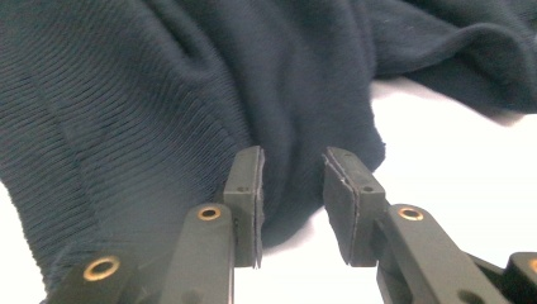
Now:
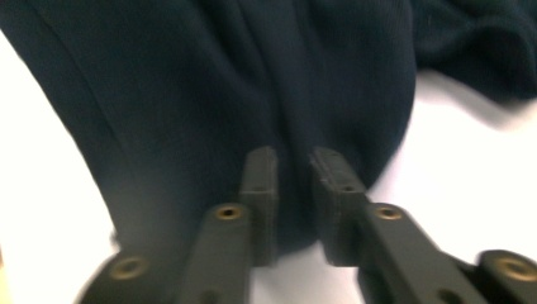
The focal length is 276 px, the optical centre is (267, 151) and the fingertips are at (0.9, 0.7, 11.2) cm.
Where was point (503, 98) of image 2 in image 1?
[495, 110]
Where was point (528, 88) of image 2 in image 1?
[529, 101]
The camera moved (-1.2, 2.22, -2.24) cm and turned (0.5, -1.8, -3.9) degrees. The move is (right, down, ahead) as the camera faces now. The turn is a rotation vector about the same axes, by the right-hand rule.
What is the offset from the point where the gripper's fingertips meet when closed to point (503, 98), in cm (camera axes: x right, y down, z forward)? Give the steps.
Same point in image 1: (495, 110)
Lens distortion: small
Corrected for the turn = (495, 110) rotated by (-0.5, 1.8, 3.9) degrees = (512, 128)
Shift in y = 128 - 98 = 30 px
Pixels from centre = 128 - 151 = -23 px
Depth = (focal length * move down - pixels from centre * move ahead) / shift = (276 * 2.22 - (-23) * (-2.24)) / 30 = (612.72 - 51.52) / 30 = 561.2 / 30 = 18.7 cm
Right of the camera = (x - centre x) * depth / focal length = (503 - 267) * 18.7 / 276 = 16.0 cm
Down from the camera = (y - centre y) * depth / focal length = (98 - 151) * 18.7 / 276 = -3.6 cm
Offset = (right, down, depth) - fingertips = (16.0, -3.6, 18.7) - (0.9, 0.7, 11.2) = (15.1, -4.3, 7.5) cm
Between the fingers? no
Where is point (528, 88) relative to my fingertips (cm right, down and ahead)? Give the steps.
Same point in image 1: (529, 101)
Lens distortion: small
Corrected for the turn = (529, 101) rotated by (-0.5, 1.8, 3.9) degrees = (548, 121)
Shift in y = 121 - 88 = 33 px
Pixels from centre = 121 - 151 = -30 px
Depth = (focal length * move down - pixels from centre * move ahead) / shift = (276 * 2.22 - (-30) * (-2.24)) / 33 = (612.72 - 67.2) / 33 = 545.52 / 33 = 16.5 cm
Right of the camera = (x - centre x) * depth / focal length = (528 - 267) * 16.5 / 276 = 15.6 cm
Down from the camera = (y - centre y) * depth / focal length = (88 - 151) * 16.5 / 276 = -3.8 cm
Offset = (right, down, depth) - fingertips = (15.6, -3.8, 16.5) - (0.9, 0.7, 11.2) = (14.7, -4.5, 5.3) cm
Between the fingers? no
